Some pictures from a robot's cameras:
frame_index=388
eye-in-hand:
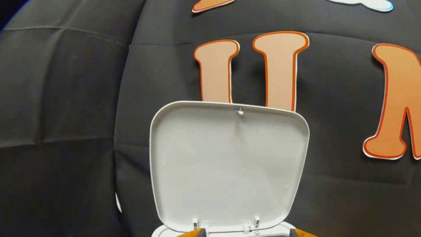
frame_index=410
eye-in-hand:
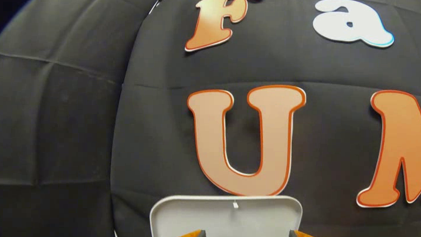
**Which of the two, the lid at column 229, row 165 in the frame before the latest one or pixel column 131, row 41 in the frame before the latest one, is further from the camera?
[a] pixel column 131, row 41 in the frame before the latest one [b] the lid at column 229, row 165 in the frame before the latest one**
[a]

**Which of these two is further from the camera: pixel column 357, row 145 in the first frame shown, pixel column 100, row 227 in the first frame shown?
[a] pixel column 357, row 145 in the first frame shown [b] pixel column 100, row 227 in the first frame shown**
[b]

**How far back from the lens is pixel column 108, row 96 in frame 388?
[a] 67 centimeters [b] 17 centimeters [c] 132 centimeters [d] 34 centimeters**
[a]

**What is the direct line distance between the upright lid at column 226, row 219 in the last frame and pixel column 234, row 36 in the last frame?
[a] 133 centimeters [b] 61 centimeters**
[b]

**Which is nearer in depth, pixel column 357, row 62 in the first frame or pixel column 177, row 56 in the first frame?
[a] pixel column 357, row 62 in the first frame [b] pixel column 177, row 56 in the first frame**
[a]

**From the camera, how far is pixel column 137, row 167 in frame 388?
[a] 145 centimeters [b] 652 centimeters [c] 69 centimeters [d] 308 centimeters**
[c]

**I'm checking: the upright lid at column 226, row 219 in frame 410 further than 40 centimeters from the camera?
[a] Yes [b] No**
[b]

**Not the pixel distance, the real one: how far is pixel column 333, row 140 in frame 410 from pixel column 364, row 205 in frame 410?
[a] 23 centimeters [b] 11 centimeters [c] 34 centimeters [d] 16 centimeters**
[a]

